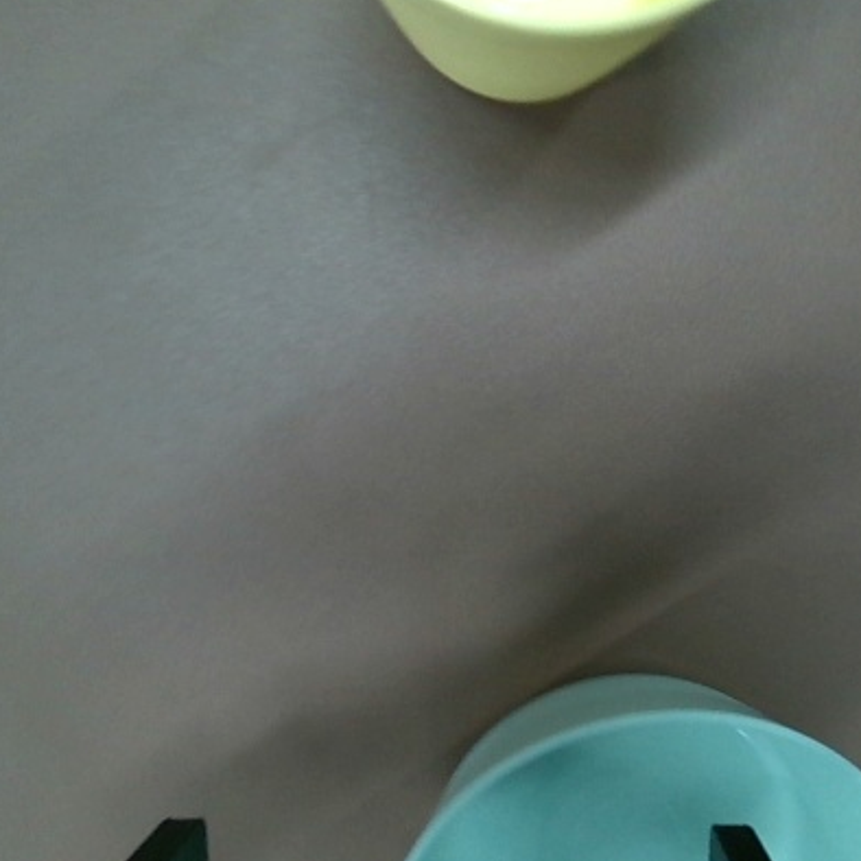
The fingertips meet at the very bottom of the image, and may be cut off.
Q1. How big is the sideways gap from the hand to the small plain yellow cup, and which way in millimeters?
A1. From here, 10 millimeters to the right.

